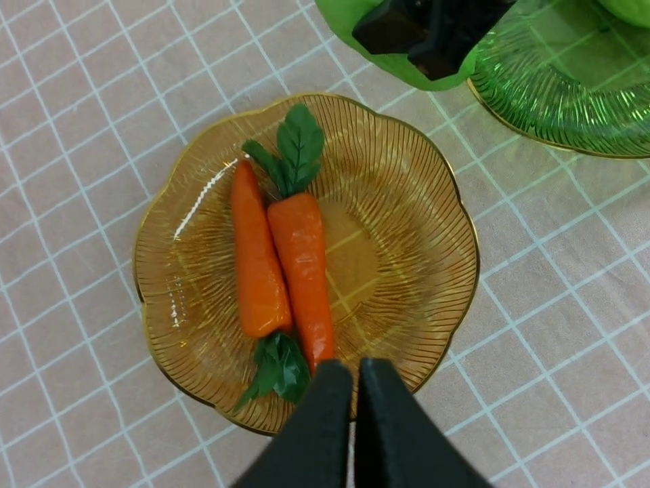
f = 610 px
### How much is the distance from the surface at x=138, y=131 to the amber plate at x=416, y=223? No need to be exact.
Around 0.25 m, point to point.

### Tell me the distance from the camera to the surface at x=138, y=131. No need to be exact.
I'd say 0.53 m.

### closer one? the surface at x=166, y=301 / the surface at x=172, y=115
The nearer one is the surface at x=166, y=301.

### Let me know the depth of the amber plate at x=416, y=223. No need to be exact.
The camera is 0.46 m from the amber plate at x=416, y=223.

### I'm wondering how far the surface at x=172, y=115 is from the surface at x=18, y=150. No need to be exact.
That's roughly 0.14 m.

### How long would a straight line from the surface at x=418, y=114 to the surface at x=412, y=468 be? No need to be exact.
About 0.44 m.

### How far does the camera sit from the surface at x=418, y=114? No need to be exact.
The depth is 0.49 m.

